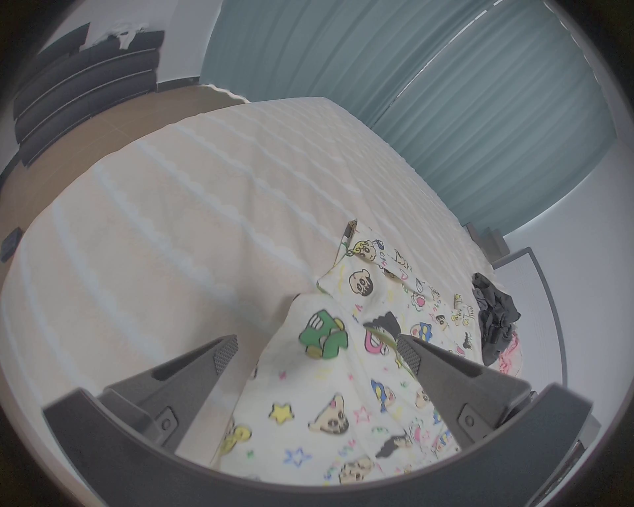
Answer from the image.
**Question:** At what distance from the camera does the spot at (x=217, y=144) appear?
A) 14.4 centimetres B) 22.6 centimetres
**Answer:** B

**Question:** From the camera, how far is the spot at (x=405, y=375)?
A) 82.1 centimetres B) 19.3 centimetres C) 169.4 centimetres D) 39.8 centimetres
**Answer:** B

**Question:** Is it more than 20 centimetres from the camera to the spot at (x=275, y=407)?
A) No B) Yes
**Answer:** A

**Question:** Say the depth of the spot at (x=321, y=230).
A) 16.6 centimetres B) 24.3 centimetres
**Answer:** B

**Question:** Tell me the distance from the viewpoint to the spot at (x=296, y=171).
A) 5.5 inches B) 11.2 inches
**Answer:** B

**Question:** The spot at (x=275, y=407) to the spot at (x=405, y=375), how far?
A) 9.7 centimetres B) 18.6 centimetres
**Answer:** B

